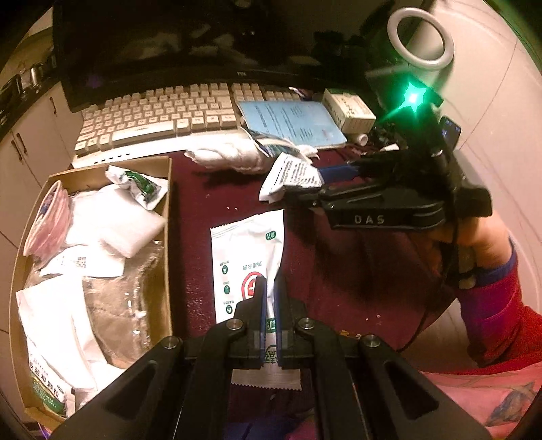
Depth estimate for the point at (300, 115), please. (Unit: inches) 13.1
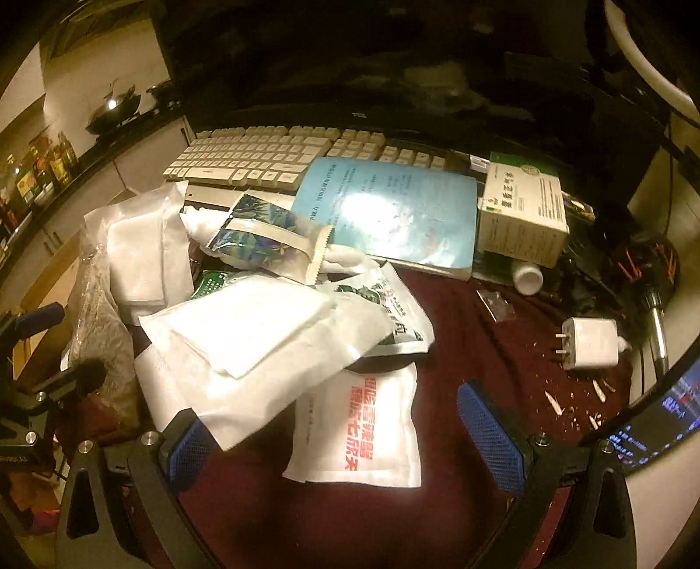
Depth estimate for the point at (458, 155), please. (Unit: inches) 11.1
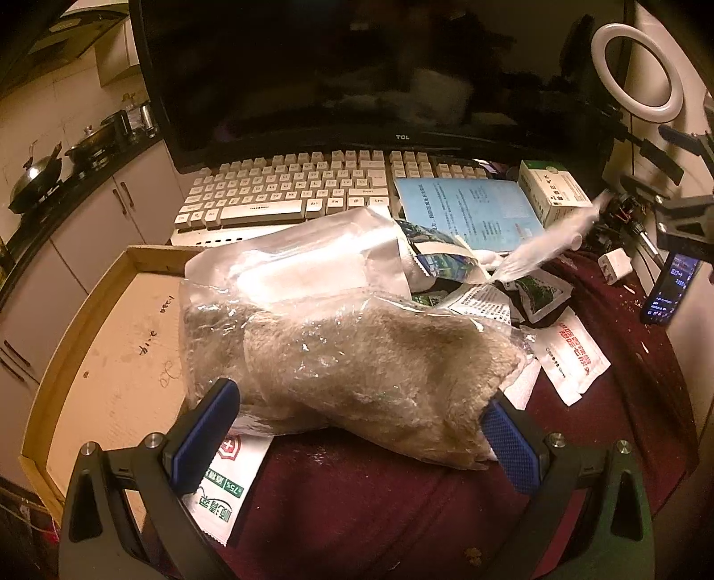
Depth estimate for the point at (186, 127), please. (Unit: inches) 11.5
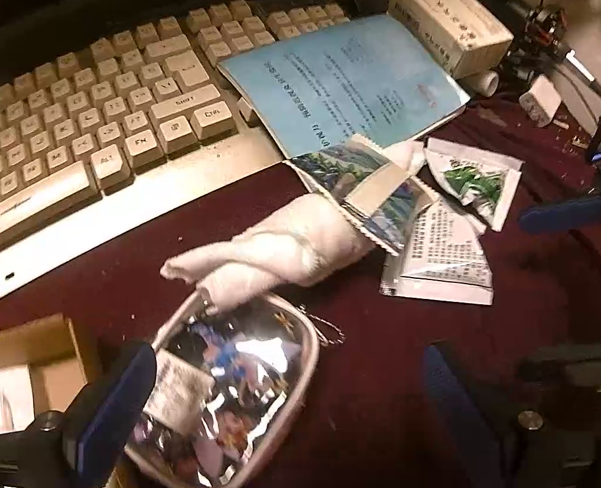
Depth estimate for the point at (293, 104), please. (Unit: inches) 9.0
